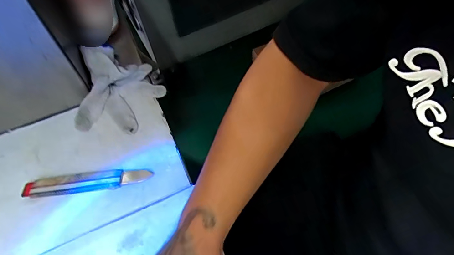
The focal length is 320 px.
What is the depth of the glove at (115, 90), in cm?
49.0
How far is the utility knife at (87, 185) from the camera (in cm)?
41.6
